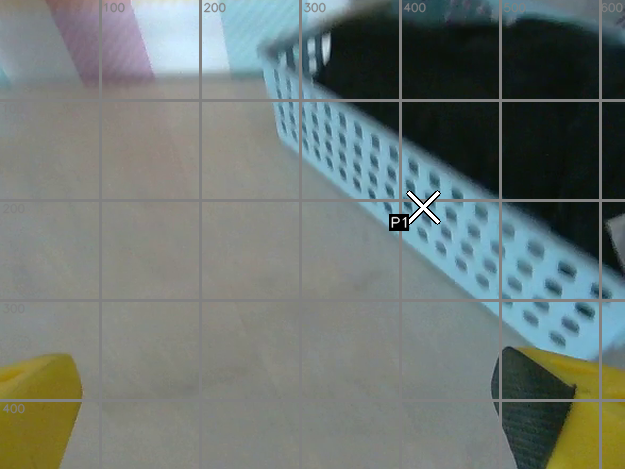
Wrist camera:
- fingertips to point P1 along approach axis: 15.6 cm
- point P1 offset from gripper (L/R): 8.3 cm right
